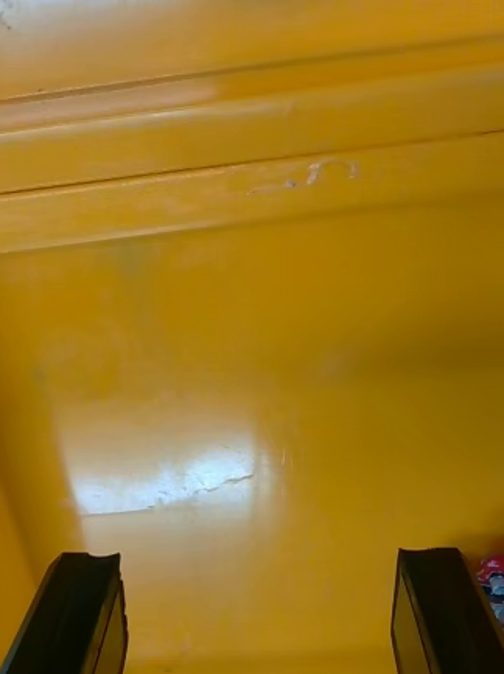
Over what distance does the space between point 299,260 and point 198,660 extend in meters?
0.210

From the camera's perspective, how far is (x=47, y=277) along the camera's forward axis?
22.7 cm

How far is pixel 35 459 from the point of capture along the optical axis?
26.4 cm

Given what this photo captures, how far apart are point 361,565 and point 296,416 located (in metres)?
0.083

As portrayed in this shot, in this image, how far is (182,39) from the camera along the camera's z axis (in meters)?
0.189

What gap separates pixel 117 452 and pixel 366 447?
0.102 meters

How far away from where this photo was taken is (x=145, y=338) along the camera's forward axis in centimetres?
23.5

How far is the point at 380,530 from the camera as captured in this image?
0.270 m

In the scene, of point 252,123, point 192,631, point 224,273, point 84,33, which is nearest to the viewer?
point 252,123

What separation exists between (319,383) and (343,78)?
0.400 feet

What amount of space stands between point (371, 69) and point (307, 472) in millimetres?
160

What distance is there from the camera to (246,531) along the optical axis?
27.4cm

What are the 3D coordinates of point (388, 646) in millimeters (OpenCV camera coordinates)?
(65, 146, 300)

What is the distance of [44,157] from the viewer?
0.143 metres

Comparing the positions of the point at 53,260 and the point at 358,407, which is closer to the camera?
the point at 53,260

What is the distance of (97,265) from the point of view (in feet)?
0.733

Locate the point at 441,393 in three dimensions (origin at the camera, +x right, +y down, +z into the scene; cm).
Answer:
(7.4, 2.2, 23.9)

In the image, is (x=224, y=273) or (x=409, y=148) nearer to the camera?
(x=409, y=148)

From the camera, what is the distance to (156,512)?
27.2cm

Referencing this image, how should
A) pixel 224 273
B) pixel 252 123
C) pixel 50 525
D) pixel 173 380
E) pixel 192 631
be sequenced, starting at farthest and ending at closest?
pixel 192 631, pixel 50 525, pixel 173 380, pixel 224 273, pixel 252 123

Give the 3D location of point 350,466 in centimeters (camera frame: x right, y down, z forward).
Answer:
(4.1, 5.3, 25.6)

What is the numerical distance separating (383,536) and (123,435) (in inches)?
4.72
